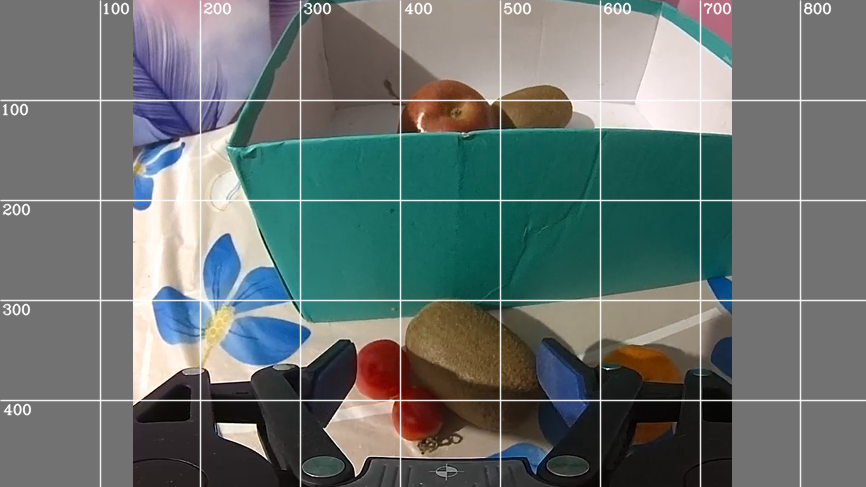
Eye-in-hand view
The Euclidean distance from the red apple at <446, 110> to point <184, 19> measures 9.5 inches.
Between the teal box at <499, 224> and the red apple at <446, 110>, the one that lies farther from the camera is the red apple.
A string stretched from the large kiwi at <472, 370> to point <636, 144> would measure 4.0 inches.
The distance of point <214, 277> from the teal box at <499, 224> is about 6.7 inches.
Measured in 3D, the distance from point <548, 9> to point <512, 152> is 8.7 inches.
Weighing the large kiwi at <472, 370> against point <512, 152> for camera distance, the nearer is point <512, 152>.
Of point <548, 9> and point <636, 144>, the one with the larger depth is point <548, 9>.
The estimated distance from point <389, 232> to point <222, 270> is 5.2 inches.
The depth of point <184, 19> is 10.3 inches.
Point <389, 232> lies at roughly 6.1 inches from the camera.
